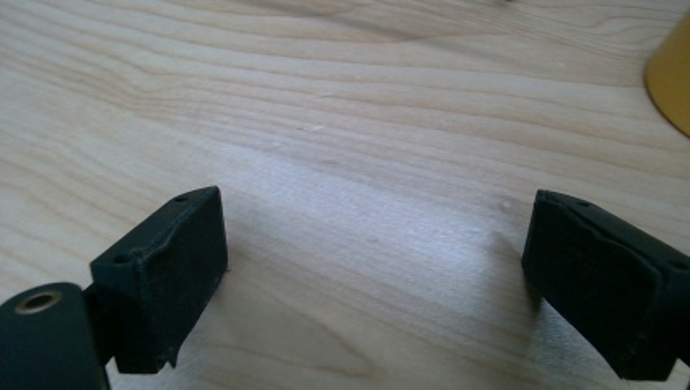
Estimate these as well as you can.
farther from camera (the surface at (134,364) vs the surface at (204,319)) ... the surface at (204,319)
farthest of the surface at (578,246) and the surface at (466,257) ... the surface at (466,257)
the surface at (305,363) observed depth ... 88 millimetres
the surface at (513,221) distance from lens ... 105 millimetres
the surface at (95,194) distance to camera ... 109 millimetres
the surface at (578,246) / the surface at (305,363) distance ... 68 millimetres
